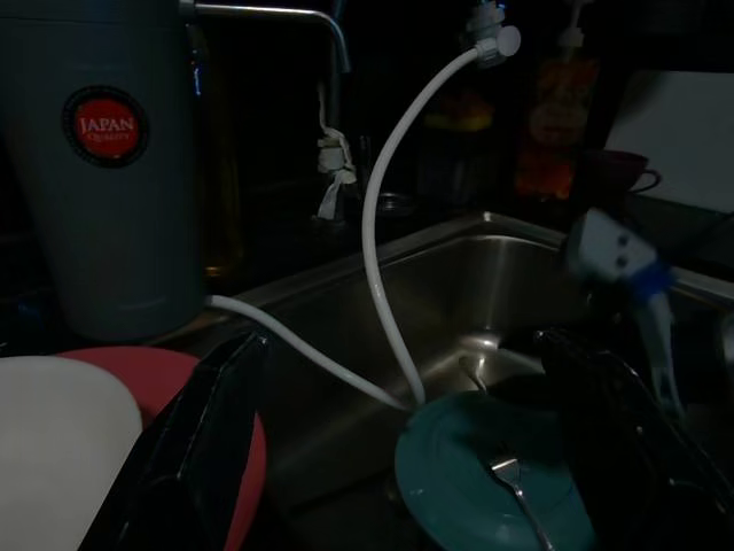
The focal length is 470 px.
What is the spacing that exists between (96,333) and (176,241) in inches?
3.43

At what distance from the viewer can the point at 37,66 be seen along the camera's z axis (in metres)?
0.261

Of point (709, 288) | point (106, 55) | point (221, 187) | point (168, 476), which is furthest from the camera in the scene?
point (709, 288)

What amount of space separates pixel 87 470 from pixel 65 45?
0.738 ft

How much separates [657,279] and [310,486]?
376mm

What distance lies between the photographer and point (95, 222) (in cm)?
30.6

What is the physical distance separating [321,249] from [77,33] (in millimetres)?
291

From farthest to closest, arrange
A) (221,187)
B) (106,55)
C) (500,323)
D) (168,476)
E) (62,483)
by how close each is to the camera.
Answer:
(500,323) → (221,187) → (106,55) → (62,483) → (168,476)

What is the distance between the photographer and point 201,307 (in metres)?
0.388

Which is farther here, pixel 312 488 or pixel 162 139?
pixel 312 488

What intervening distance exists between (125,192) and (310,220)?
0.862ft

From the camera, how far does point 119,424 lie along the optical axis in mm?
212

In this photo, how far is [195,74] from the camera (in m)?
0.368

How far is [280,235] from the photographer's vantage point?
0.516m

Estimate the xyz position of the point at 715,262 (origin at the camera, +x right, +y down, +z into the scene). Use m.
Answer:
(0.402, -0.013, 0.535)

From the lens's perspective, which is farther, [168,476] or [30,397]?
[30,397]

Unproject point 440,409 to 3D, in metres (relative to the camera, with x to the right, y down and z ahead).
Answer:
(0.079, 0.147, 0.504)

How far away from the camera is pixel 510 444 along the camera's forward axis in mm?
463

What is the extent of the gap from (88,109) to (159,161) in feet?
0.163

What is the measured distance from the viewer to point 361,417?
545mm

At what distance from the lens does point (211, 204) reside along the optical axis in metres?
0.413

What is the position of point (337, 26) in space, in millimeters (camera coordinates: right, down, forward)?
(-21, -173, 327)

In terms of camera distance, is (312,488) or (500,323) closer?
(312,488)
